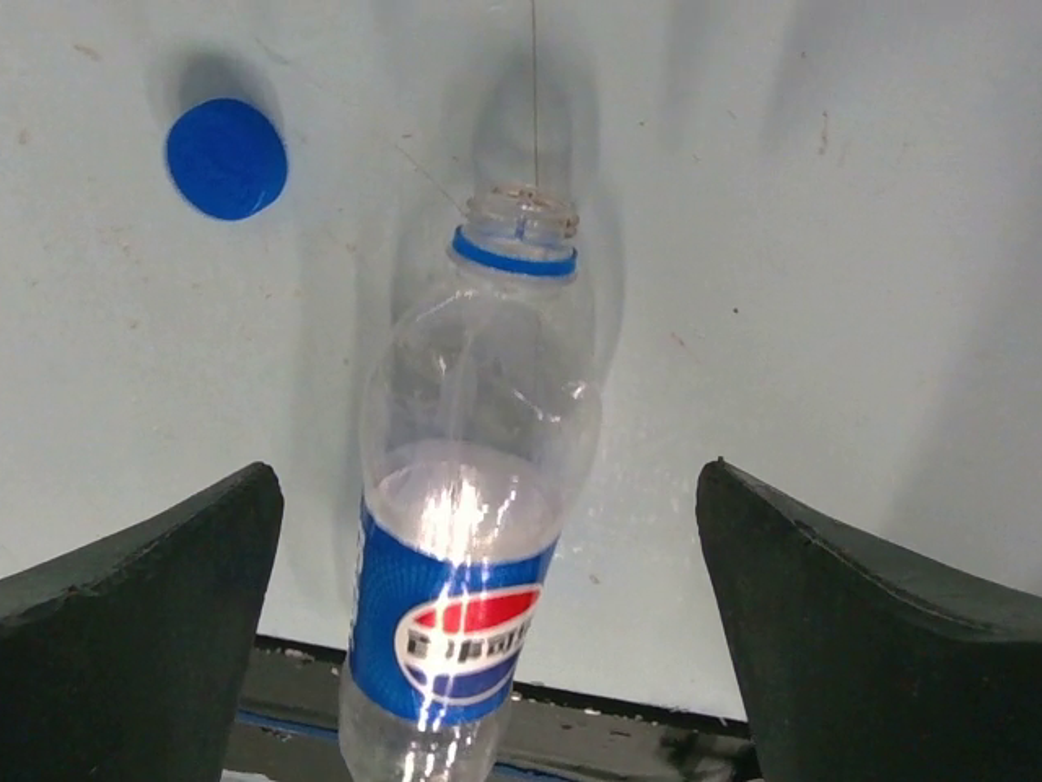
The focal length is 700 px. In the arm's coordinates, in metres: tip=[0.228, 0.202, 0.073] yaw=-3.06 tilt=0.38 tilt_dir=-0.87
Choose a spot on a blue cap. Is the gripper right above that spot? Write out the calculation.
Blue cap: at (227, 153)
Where the gripper would land: (539, 333)
Offset right in the image ≈ -0.083 m
Offset up in the image ≈ 0.050 m
Image right, in the arm's axes = (cos(yaw), sin(yaw)) = (cos(-3.06), sin(-3.06)) = (-0.997, -0.082)
Image up, in the arm's axes = (-sin(yaw), cos(yaw)) = (0.082, -0.997)
Move = offset right × image right + offset up × image up = -0.083 × (-0.997, -0.082) + 0.050 × (0.082, -0.997) = (0.087, -0.043) m
New position = tip + move = (0.228, 0.202) + (0.087, -0.043) = (0.315, 0.159) m
Distance to move = √(0.087² + (-0.043)²) = 0.097 m
Lined up (within 0.02 m)? 0.097 ≥ 0.02, so no
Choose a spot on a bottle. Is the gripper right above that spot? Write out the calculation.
Bottle: at (495, 473)
Where the gripper would land: (539, 333)
Offset right in the image ≈ -0.005 m
Offset up in the image ≈ -0.022 m
Image right, in the arm's axes = (cos(yaw), sin(yaw)) = (cos(-3.06), sin(-3.06)) = (-0.997, -0.082)
Image up, in the arm's axes = (-sin(yaw), cos(yaw)) = (0.082, -0.997)
Move = offset right × image right + offset up × image up = -0.005 × (-0.997, -0.082) + (-0.022) × (0.082, -0.997) = (0.003, 0.022) m
New position = tip + move = (0.228, 0.202) + (0.003, 0.022) = (0.231, 0.224) m
Distance to move = √(0.003² + 0.022²) = 0.022 m
Lined up (within 0.02 m)? 0.022 ≥ 0.02, so no
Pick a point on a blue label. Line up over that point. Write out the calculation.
Blue label: at (442, 615)
Where the gripper would land: (539, 333)
Offset right in the image ≈ -0.017 m
Offset up in the image ≈ -0.065 m
Image right, in the arm's axes = (cos(yaw), sin(yaw)) = (cos(-3.06), sin(-3.06)) = (-0.997, -0.082)
Image up, in the arm's axes = (-sin(yaw), cos(yaw)) = (0.082, -0.997)
Move = offset right × image right + offset up × image up = -0.017 × (-0.997, -0.082) + (-0.065) × (0.082, -0.997) = (0.012, 0.066) m
New position = tip + move = (0.228, 0.202) + (0.012, 0.066) = (0.240, 0.268) m
Distance to move = √(0.012² + 0.066²) = 0.067 m
Lined up before the move (within 0.02 m)? 0.067 ≥ 0.02, so no
